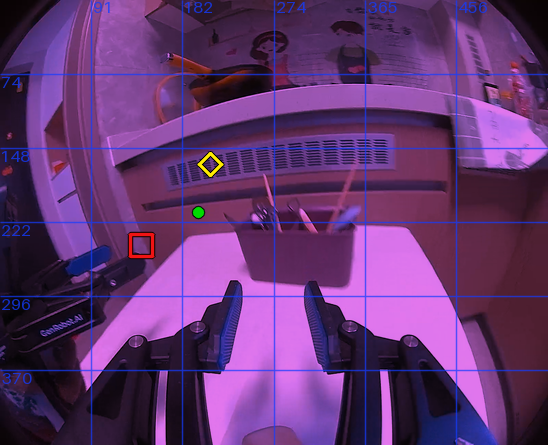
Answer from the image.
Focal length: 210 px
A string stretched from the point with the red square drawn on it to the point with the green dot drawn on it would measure 30.1 centimeters.
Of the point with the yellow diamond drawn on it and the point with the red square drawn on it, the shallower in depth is the point with the yellow diamond drawn on it.
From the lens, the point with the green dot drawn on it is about 56.0 centimeters away.
